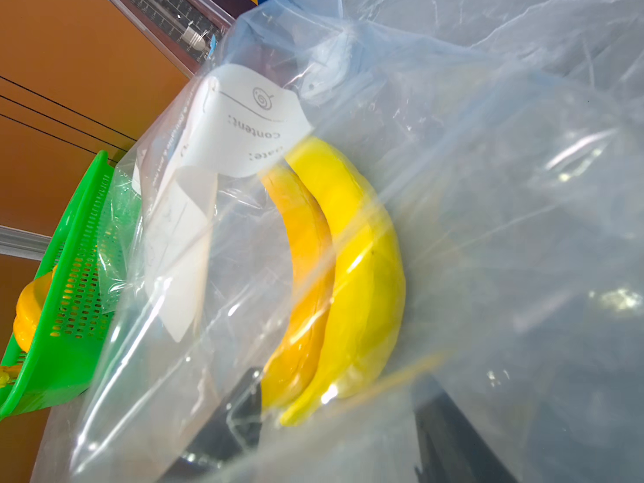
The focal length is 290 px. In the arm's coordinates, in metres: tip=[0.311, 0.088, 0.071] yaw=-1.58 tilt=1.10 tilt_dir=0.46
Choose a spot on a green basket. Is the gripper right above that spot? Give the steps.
Green basket: pixel (60, 362)
Where the gripper would land: (428, 380)
Error right in the image ≈ -0.443 m
Error up in the image ≈ 0.006 m
Image right, in the arm's axes = (cos(yaw), sin(yaw)) = (cos(-1.58), sin(-1.58)) = (-0.009, -1.000)
Image up, in the arm's axes = (-sin(yaw), cos(yaw)) = (1.000, -0.009)
Move = error right × image right + error up × image up = -0.443 × (-0.009, -1.000) + 0.006 × (1.000, -0.009) = (0.010, 0.443) m
New position = tip + move = (0.311, 0.088) + (0.010, 0.443) = (0.321, 0.531) m
Length of the move = √(0.010² + 0.443²) = 0.443 m
Lined up (within 0.02 m)? 0.443 ≥ 0.02, so no
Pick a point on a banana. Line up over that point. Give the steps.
Banana: pixel (367, 300)
Where the gripper would land: (428, 380)
Error right in the image ≈ -0.007 m
Error up in the image ≈ 0.029 m
Image right, in the arm's axes = (cos(yaw), sin(yaw)) = (cos(-1.58), sin(-1.58)) = (-0.009, -1.000)
Image up, in the arm's axes = (-sin(yaw), cos(yaw)) = (1.000, -0.009)
Move = error right × image right + error up × image up = -0.007 × (-0.009, -1.000) + 0.029 × (1.000, -0.009) = (0.029, 0.007) m
New position = tip + move = (0.311, 0.088) + (0.029, 0.007) = (0.340, 0.095) m
Length of the move = √(0.029² + 0.007²) = 0.030 m
Lined up before moving (within 0.02 m)? 0.030 ≥ 0.02, so no
